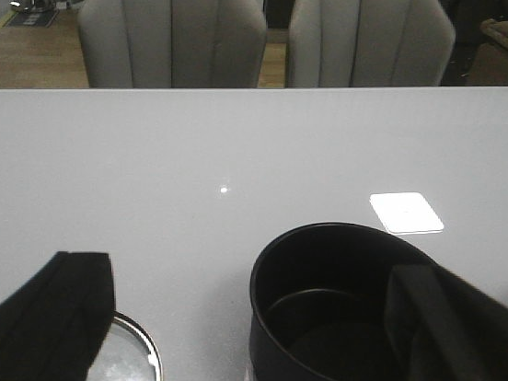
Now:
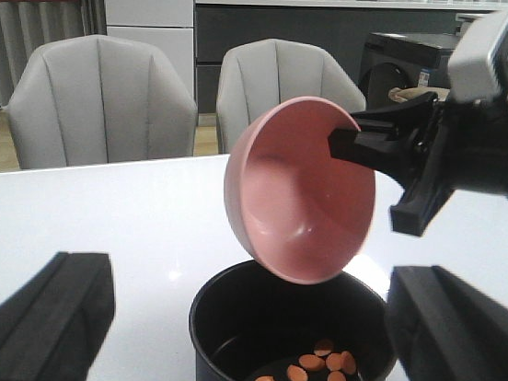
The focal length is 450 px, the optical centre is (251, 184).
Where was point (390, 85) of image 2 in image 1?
[483, 14]
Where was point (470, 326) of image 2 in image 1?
on the gripper
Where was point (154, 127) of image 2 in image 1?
[220, 47]
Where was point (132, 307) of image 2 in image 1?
[192, 248]
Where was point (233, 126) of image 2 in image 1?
[303, 53]
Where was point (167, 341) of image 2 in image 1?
[224, 289]
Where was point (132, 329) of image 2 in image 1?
[191, 271]
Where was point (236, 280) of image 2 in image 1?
[299, 242]
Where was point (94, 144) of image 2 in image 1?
[159, 62]
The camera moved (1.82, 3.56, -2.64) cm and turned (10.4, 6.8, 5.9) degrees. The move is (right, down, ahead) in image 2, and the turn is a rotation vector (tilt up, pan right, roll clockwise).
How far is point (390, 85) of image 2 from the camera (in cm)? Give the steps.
In image 1: (483, 14)
Lens distortion: small
With the camera's turn undone = (483, 14) rotated by (-10.4, -6.8, -5.9) degrees = (397, 90)
Disparity in x = 397 - 390 = 7 px, too small to triangulate
Depth by eye ~ 216.9 cm
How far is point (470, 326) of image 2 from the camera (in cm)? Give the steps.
In image 1: it moves with the camera, so can't triangulate
Depth by eye ~ 8.2 cm
